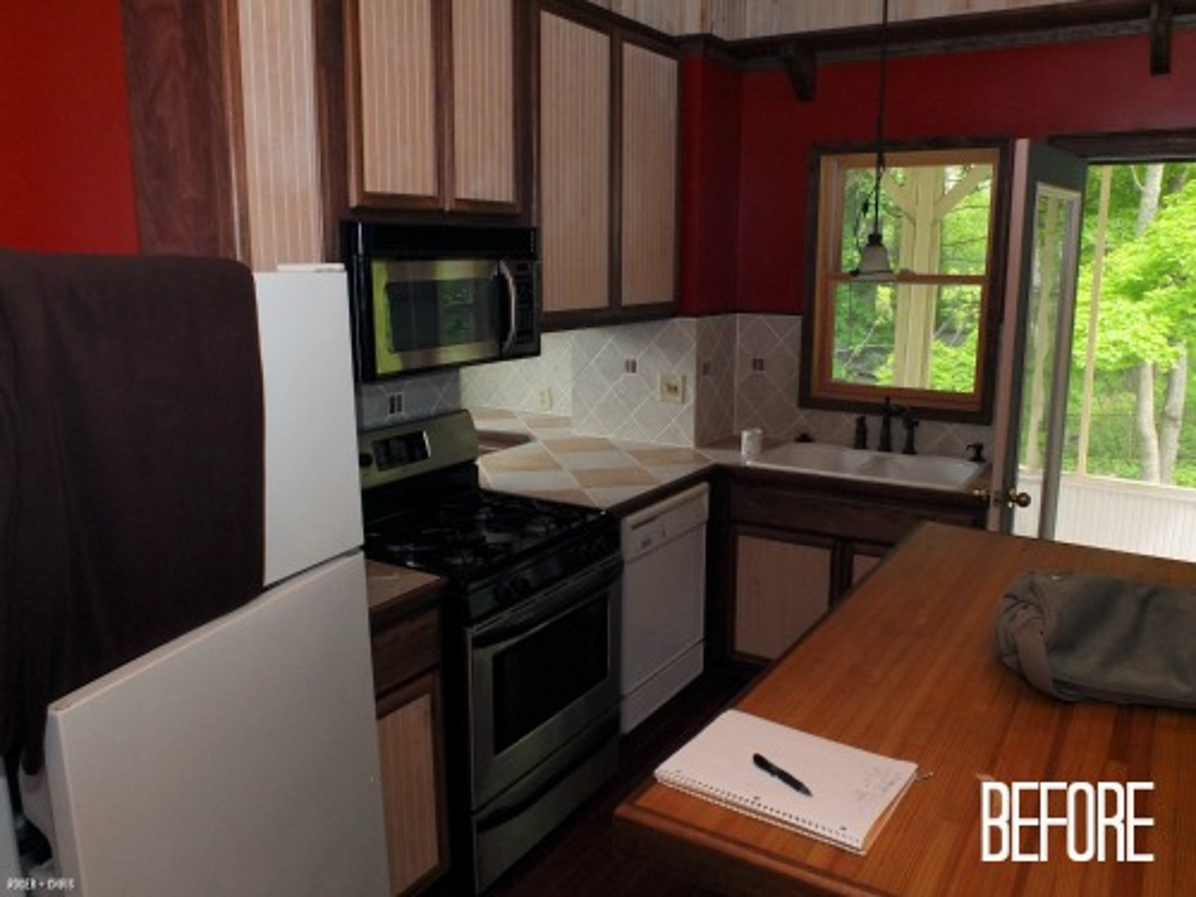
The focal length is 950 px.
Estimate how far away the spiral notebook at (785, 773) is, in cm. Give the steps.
Edges: (689, 740), (890, 809)
Actual size across the view ≈ 28.0 cm
Size in the image = sqrt((890 - 689)^2 + (809 - 740)^2) = 213 px
Distance from the camera = focal length * actual size / size in the image = 950 * 28.0 / 213 = 124.9 cm
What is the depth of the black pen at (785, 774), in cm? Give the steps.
Edges: (752, 756), (812, 795)
Actual size across the view ≈ 9.4 cm
Size in the image = sqrt((812 - 752)^2 + (795 - 756)^2) = 72 px
Distance from the camera = focal length * actual size / size in the image = 950 * 9.4 / 72 = 124.0 cm
